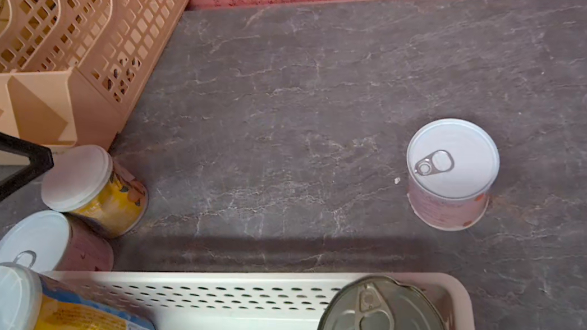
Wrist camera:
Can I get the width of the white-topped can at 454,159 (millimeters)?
71 mm
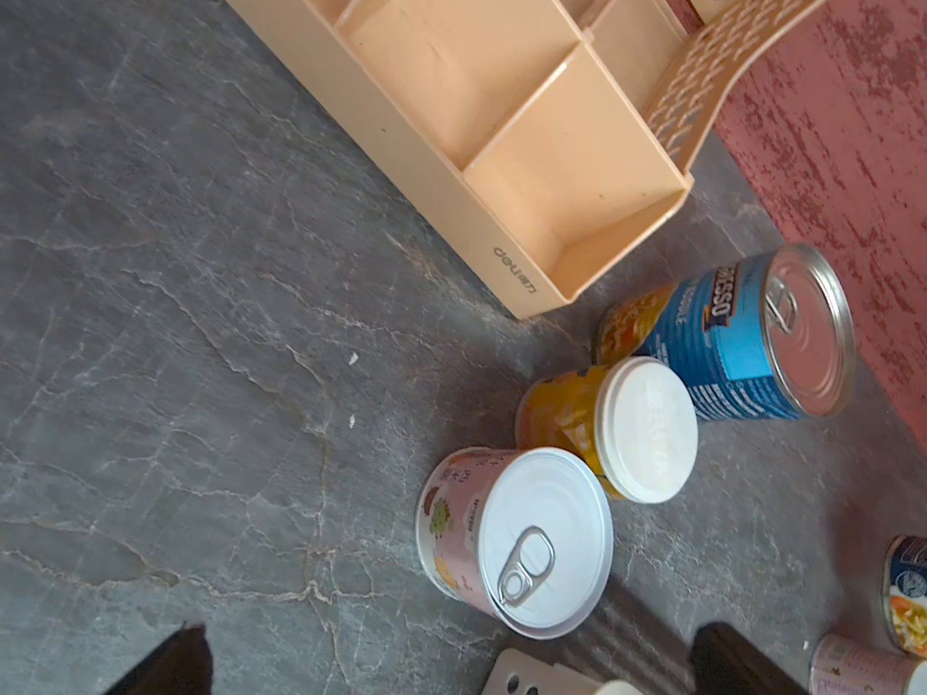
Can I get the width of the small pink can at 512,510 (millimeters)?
92 mm
